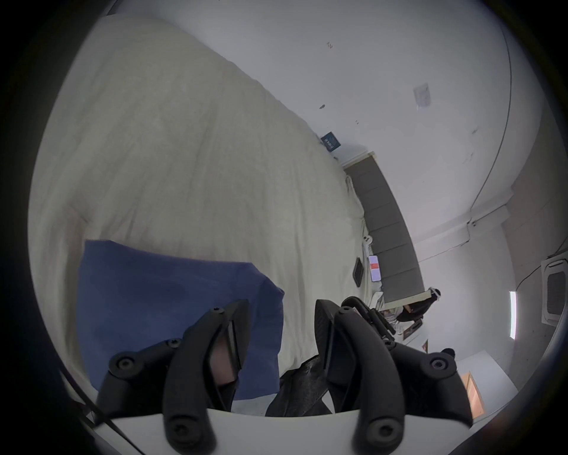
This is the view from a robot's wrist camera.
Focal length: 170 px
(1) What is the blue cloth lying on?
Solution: The blue cloth is lying on the bed's pale sheet.
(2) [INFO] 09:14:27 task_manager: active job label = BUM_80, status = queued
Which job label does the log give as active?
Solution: The active job label is BUM_80.
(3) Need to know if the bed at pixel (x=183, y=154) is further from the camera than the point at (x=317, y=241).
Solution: No.
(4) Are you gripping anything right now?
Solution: No, my gripper's fingers are spread apart and don't appear to be holding anything.
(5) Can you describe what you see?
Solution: I see a wide, rounded view of a bed with a pale sheet, a blue cloth and a grey headboard, with my black gripper fingers in front and white walls around the room.
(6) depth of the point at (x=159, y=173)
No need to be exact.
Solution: Looks like 181 mm.
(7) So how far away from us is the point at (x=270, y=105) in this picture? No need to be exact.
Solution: The depth is 616 mm.
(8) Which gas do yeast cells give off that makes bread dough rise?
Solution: Carbon dioxide
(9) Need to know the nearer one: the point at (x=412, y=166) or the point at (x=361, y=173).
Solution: The point at (x=361, y=173) is closer to the camera.
